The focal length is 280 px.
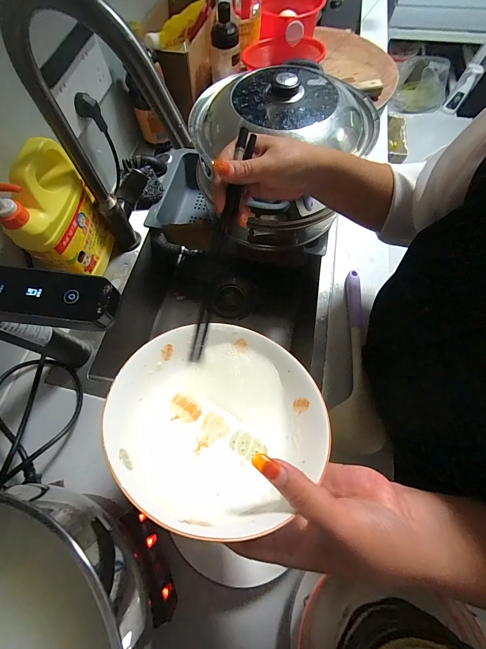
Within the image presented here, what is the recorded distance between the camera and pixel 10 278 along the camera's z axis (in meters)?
0.208

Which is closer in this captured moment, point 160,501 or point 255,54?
point 160,501

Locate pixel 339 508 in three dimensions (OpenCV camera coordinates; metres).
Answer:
(0.058, 0.111, 0.192)

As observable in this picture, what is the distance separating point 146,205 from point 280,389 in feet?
1.682

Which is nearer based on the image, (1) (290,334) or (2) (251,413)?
(2) (251,413)

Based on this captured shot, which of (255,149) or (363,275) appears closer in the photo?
(255,149)

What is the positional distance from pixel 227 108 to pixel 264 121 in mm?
117

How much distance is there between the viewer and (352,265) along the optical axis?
0.542 m

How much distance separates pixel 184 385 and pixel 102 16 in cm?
32.6

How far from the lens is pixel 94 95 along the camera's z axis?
480 mm

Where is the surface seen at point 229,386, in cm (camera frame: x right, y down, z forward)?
(-1.7, 6.2, 30.2)

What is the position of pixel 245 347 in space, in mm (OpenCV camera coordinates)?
(0, 23, 309)

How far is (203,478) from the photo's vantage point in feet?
0.804

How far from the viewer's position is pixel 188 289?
86.4cm

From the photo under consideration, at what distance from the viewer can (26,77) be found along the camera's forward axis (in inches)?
9.93

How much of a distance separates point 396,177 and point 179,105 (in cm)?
63.0

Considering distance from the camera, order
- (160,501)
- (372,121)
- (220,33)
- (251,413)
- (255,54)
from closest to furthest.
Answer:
(160,501) → (251,413) → (372,121) → (220,33) → (255,54)

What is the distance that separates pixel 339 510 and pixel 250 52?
2.844 feet

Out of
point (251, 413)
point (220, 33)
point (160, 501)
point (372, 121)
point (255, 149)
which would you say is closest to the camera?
point (160, 501)

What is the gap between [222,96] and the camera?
1.379 feet

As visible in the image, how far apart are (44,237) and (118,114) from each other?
390 mm

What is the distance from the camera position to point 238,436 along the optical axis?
0.276m

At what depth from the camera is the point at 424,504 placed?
0.727 ft
